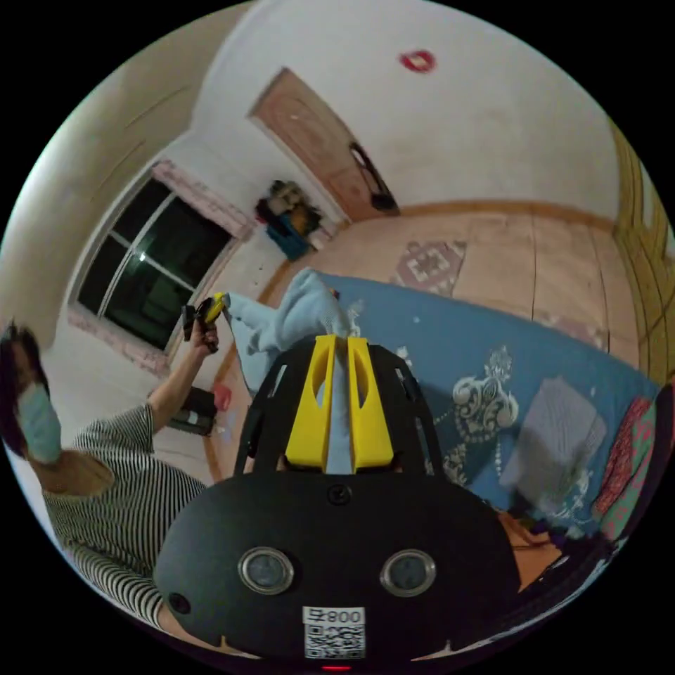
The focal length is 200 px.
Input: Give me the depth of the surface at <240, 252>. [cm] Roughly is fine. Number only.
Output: 257
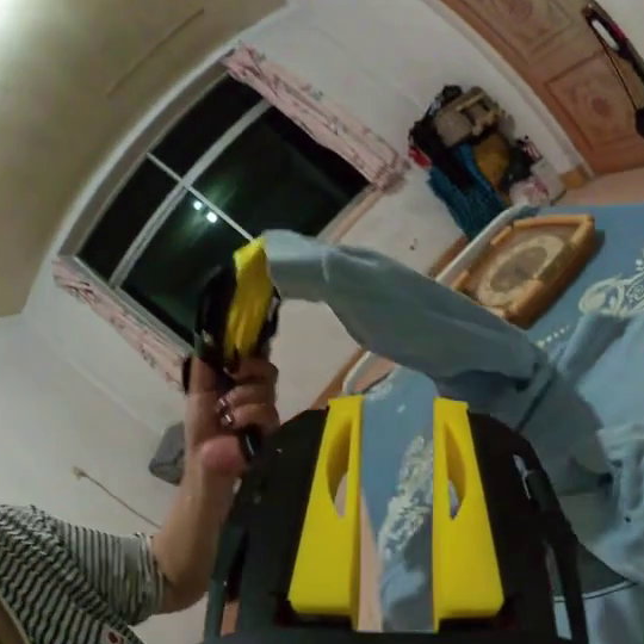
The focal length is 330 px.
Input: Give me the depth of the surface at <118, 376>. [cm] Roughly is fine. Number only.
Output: 297
